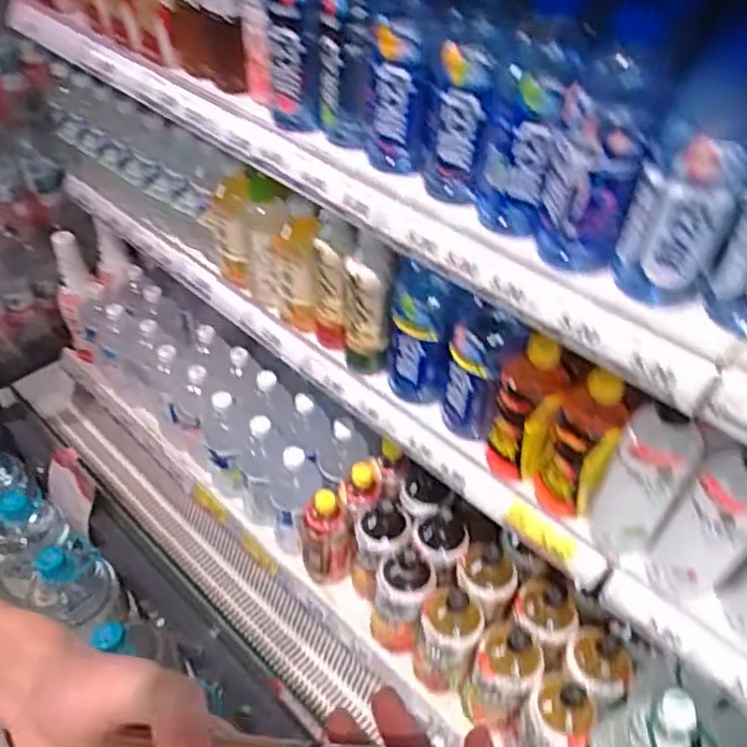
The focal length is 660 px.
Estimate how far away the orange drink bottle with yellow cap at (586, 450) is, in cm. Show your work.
Endpoints: (609, 372), (548, 512)
Physical span ≈ 16.4 cm
Span in pixels = √((609 − 548)² + (512 − 372)²) = 153 px
Depth = focal length × physical span / span in pixels = 660 × 16.4 / 153 = 70.7 cm
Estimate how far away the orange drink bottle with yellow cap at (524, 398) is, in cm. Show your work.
Endpoints: (556, 341), (490, 471)
Physical span ≈ 16.3 cm
Span in pixels = √((556 − 490)² + (471 − 341)²) = 146 px
Depth = focal length × physical span / span in pixels = 660 × 16.3 / 146 = 73.7 cm
